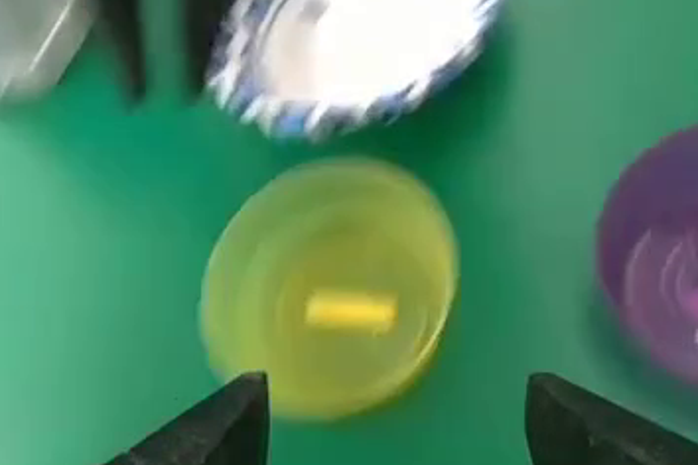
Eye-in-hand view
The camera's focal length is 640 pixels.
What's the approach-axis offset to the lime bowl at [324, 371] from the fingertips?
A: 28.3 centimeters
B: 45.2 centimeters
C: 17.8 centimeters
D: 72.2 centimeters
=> C
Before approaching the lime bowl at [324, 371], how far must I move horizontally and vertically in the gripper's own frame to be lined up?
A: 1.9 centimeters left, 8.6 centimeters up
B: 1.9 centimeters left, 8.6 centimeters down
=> B
